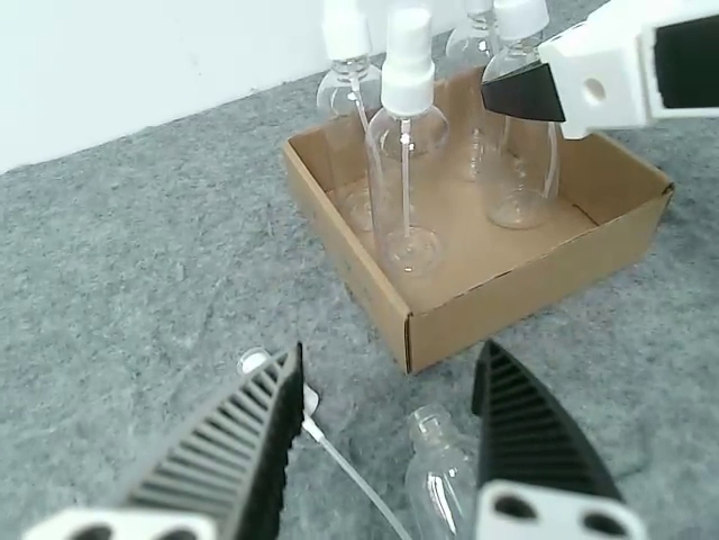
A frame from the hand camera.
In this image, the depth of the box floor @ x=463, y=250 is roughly 28.6 cm.
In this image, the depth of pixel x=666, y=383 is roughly 21.6 cm.
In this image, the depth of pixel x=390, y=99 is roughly 20.7 cm.
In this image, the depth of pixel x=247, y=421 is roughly 9.7 cm.
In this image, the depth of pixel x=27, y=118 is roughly 39.7 cm.
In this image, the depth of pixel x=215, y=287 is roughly 29.0 cm.
